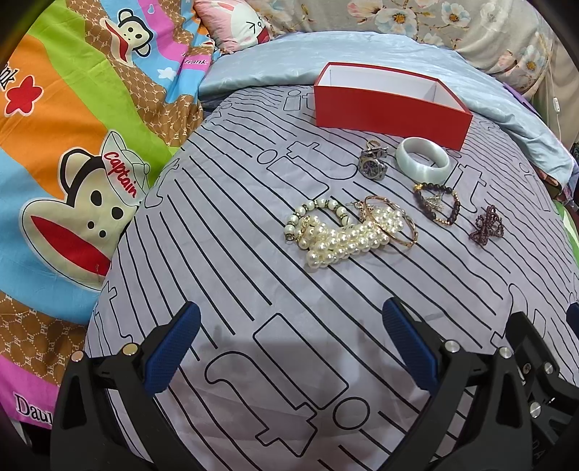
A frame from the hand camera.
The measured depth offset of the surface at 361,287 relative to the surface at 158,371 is 10.4 cm.
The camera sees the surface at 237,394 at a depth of 12.7 cm.
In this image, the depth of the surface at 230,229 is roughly 21.1 cm.
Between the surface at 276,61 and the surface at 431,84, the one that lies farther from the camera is the surface at 276,61.
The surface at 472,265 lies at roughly 15.7 cm from the camera.
